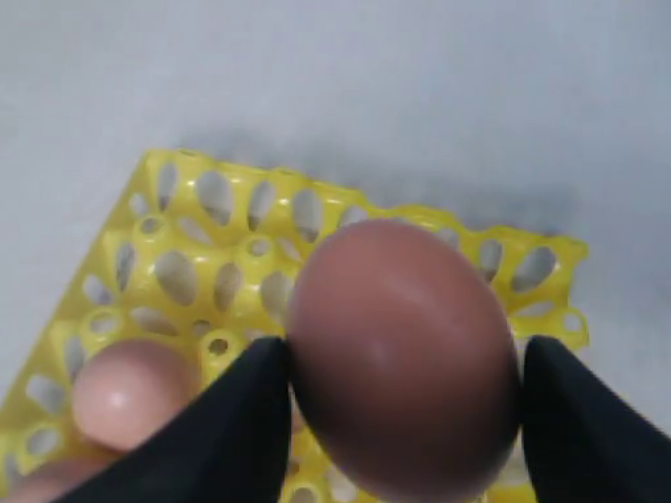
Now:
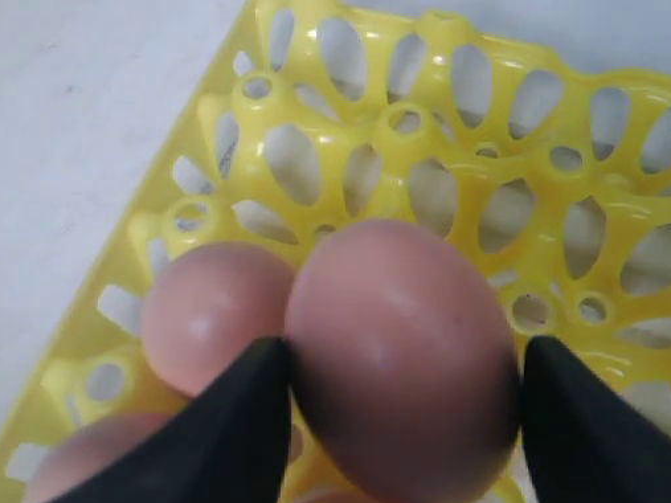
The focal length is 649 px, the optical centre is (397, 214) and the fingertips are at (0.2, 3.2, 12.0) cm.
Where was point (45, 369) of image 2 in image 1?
out of view
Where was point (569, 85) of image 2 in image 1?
[371, 215]
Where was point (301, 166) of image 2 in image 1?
[181, 278]
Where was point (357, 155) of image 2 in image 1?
[224, 270]
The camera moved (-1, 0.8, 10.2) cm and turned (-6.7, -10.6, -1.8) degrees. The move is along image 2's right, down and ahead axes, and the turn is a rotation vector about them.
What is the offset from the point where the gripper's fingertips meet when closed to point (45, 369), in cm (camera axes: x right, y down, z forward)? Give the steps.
Same point in image 1: out of view, so can't triangulate
Estimated depth ≈ 18.2 cm
Right of the camera ≈ -9.7 cm
Down from the camera ≈ 4.3 cm
Offset = (right, down, depth) − fingertips = (-9.7, 4.3, 18.2) − (0.2, 3.2, 12.0) = (-9.9, 1.1, 6.2) cm
Is that point where the fingertips would close? no
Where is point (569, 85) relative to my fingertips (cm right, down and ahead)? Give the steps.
Same point in image 1: (371, 215)
Lens distortion: small
Without the rotation = (371, 215) rotated by (6.7, 10.6, 1.8) degrees = (493, 139)
Disparity in x = 493 − 569 = -76 px
Pixels from centre = 493 − 397 = 96 px
Depth = (focal length × move right − pixels from centre × move ahead) ÷ disparity = (649 × (-1) − 96 × 10.2) ÷ (-76) = (-649 − 979.2) ÷ (-76) = -1628.2 ÷ (-76) = 21.4 cm
Right of the camera = (x − centre x) × depth ÷ focal length = (569 − 397) × 21.4 ÷ 649 = 5.7 cm
Down from the camera = (y − centre y) × depth ÷ focal length = (85 − 214) × 21.4 ÷ 649 = -4.3 cm
Offset = (right, down, depth) − fingertips = (5.7, -4.3, 21.4) − (0.2, 3.2, 12.0) = (5.5, -7.5, 9.4) cm
Is that point where the fingertips would close? no
